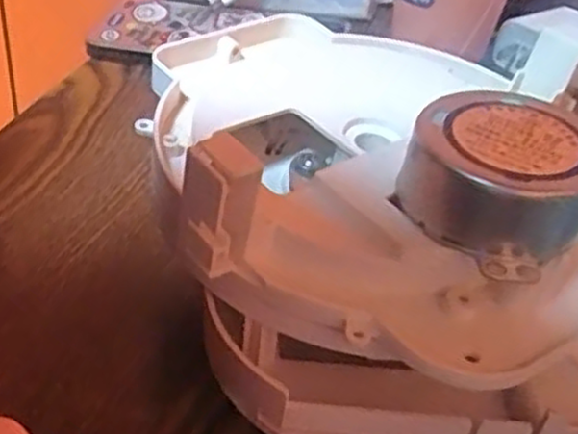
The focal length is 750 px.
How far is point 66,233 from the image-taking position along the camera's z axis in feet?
0.996

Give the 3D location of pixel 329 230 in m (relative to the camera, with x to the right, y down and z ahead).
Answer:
(0.010, 0.004, 0.205)

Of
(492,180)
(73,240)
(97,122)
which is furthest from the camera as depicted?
(97,122)

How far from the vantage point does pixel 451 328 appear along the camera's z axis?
207mm

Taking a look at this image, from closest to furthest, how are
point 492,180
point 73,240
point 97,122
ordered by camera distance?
point 492,180
point 73,240
point 97,122

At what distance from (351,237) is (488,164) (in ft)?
0.123

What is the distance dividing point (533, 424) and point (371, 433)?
40mm

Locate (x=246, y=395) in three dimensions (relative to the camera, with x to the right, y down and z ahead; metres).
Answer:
(-0.012, 0.050, 0.210)

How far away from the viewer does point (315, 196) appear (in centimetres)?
21.4

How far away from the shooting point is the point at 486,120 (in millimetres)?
207

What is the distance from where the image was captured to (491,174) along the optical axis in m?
0.191

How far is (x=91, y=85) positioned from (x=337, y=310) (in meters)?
0.262

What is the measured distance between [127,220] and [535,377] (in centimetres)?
17.3

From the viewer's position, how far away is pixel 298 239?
20.5 centimetres

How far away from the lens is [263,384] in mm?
202

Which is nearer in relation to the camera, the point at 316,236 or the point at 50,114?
the point at 316,236

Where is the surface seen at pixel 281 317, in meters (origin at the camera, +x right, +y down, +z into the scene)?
(-0.002, 0.027, 0.207)

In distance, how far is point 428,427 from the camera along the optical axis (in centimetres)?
20.1

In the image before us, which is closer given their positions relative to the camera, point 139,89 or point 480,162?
point 480,162

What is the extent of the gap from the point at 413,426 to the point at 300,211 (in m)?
0.064

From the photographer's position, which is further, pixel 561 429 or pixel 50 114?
pixel 50 114

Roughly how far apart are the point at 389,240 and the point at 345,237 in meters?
0.011

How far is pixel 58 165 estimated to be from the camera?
0.344 metres
